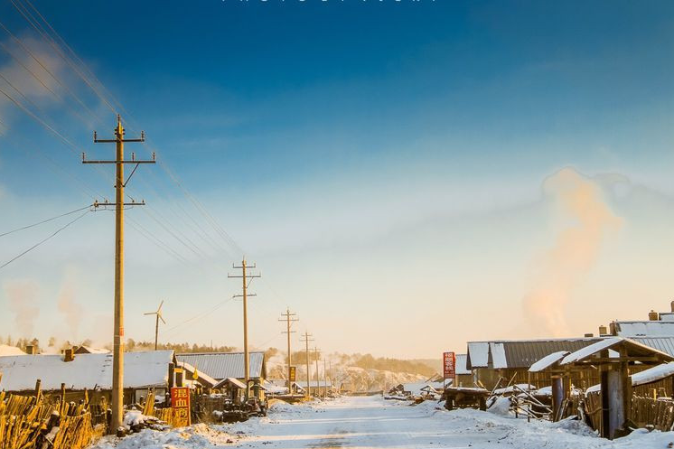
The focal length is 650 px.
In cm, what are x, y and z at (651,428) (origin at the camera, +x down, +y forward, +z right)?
(584, 1879, 901)

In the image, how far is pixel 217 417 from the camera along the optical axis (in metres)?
34.9

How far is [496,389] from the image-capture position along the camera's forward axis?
52.9m

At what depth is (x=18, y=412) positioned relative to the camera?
17349 millimetres

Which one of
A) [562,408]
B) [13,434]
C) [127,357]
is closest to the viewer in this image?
[13,434]

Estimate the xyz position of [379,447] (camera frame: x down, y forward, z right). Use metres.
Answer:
(7.41, 21.67, 1.39)

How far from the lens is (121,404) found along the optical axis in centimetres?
2214

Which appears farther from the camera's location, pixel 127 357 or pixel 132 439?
pixel 127 357

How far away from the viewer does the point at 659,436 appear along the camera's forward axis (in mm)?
15670

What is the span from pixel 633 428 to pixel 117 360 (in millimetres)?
16721

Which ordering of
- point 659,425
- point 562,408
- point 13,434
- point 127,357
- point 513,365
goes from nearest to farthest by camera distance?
point 13,434, point 659,425, point 562,408, point 127,357, point 513,365

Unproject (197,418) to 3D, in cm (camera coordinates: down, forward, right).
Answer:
(1018, 3410, -732)

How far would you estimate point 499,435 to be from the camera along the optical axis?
25.4 m

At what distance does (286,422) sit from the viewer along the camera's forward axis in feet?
127

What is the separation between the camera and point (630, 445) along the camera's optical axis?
615 inches

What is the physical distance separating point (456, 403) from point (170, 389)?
81.9 ft

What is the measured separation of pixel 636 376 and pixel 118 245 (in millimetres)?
18645

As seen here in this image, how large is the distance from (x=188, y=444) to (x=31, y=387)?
31.6m

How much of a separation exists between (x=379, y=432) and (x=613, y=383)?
10.9 metres

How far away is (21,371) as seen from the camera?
49.4 m

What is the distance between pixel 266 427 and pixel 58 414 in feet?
54.2

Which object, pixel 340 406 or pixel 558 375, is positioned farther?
pixel 340 406
